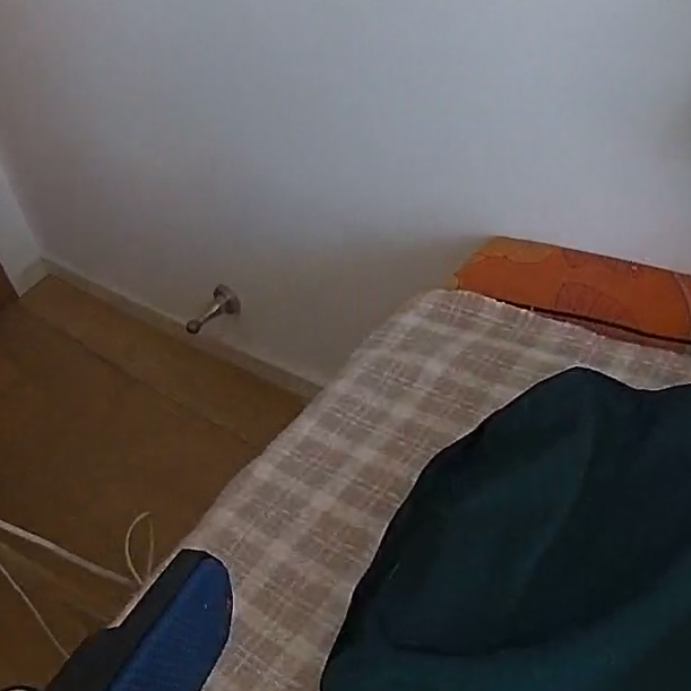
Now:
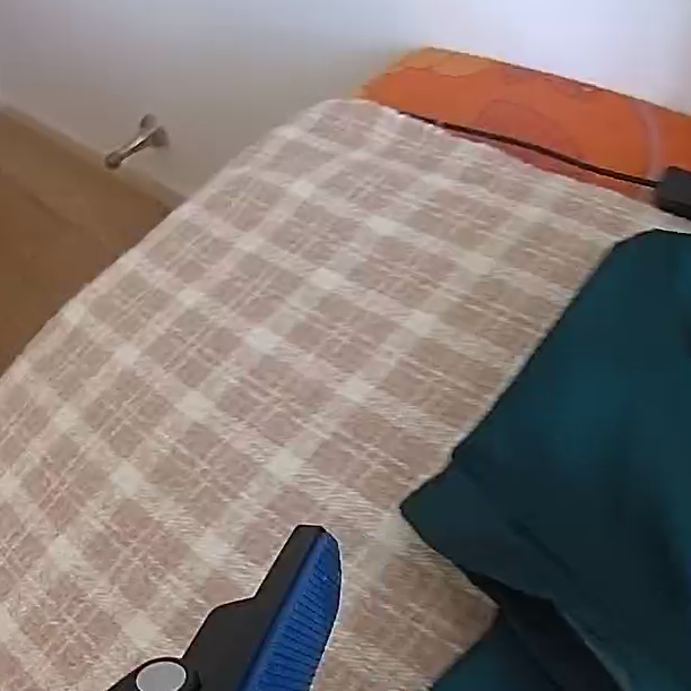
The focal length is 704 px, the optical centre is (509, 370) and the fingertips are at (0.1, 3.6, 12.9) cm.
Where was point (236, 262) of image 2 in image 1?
[396, 427]
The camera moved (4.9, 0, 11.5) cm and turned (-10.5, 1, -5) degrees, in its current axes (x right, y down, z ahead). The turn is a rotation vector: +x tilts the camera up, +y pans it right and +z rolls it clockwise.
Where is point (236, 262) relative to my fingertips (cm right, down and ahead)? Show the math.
Same point in image 1: (396, 427)
Lens distortion: too large to triangulate
Depth by eye ~ 29.6 cm
Right of the camera ~ -12.2 cm
Down from the camera ~ -4.8 cm
Offset = (right, down, depth) - fingertips = (-12.2, -4.8, 29.6) - (0.1, 3.6, 12.9) = (-12.3, -8.4, 16.7) cm
If I closed now, would that point be between the fingertips? no
